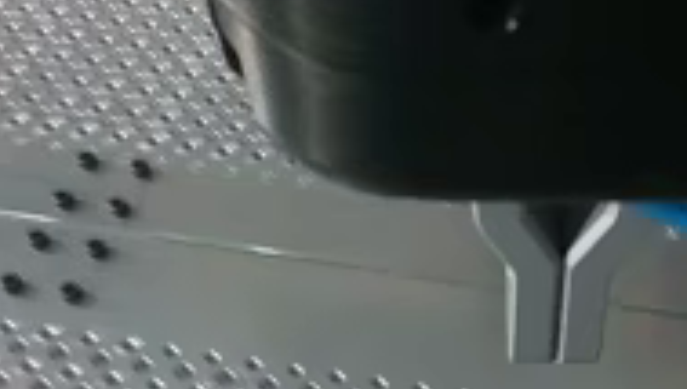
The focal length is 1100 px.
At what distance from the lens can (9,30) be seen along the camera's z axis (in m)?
0.71

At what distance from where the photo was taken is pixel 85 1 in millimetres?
734

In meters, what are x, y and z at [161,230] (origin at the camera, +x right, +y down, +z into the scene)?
(-0.093, 0.019, 0.585)

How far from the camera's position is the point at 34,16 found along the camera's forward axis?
0.72 meters

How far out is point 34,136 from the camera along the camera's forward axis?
642mm

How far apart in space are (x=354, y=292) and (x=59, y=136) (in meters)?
0.20

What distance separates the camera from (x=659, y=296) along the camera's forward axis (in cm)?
53.2

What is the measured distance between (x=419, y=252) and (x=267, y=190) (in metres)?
0.09

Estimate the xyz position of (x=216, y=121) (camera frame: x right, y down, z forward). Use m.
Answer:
(-0.071, -0.041, 0.644)

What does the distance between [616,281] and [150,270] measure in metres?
0.23

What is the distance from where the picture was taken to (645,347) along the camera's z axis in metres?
0.51

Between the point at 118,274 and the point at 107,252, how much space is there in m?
0.02

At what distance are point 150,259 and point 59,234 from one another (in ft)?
0.17

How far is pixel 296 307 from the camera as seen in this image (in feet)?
1.78

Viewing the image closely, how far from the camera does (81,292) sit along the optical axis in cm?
55.6

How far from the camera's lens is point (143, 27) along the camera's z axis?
712 mm

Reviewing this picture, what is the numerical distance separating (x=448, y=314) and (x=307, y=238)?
0.09m

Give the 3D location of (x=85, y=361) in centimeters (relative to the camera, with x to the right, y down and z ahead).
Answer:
(-11.9, 7.8, 52.6)
